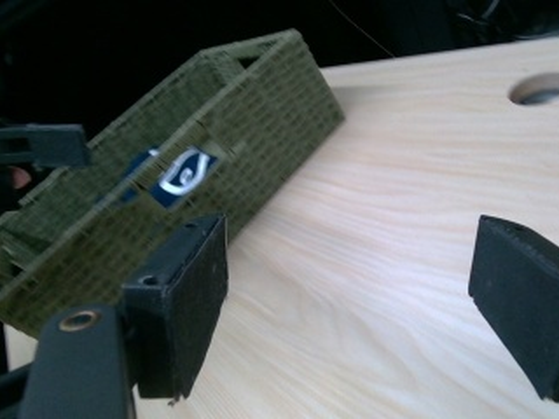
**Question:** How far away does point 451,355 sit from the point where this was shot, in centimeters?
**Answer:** 20.9 centimeters

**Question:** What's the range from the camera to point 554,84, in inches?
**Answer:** 12.6 inches

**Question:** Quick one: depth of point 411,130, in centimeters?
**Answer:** 37.7 centimeters

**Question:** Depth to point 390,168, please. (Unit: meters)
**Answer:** 0.353 meters

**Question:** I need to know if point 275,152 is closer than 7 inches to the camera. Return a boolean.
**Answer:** false

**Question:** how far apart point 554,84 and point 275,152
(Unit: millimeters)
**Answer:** 276 millimeters

